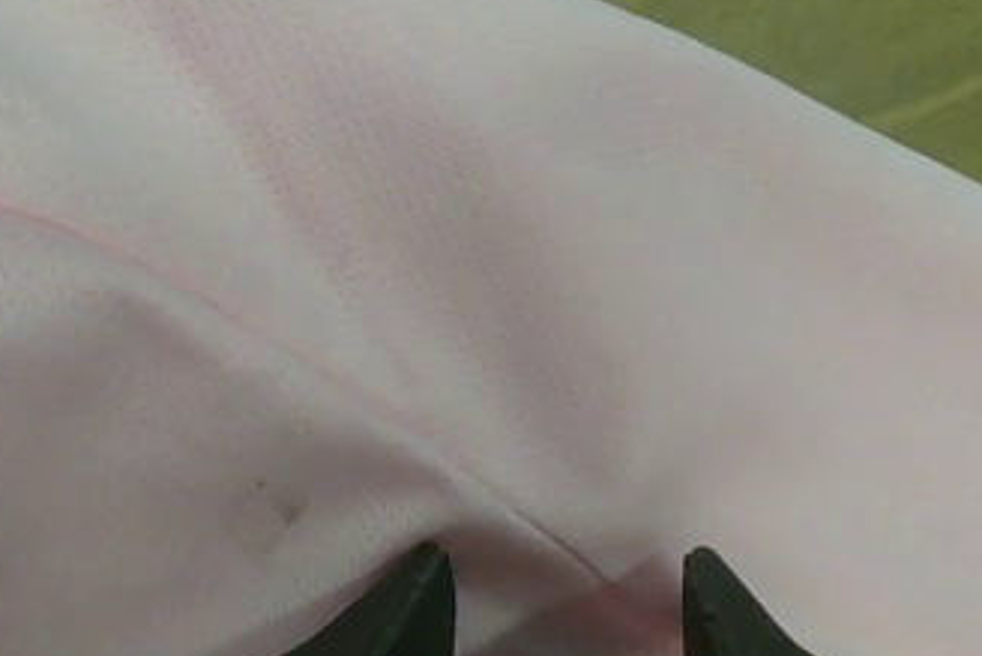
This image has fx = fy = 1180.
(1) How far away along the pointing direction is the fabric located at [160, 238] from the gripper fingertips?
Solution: roughly 2.2 centimetres
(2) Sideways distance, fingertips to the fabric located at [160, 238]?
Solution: 4.6 centimetres to the left
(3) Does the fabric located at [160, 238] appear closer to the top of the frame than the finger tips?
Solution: yes
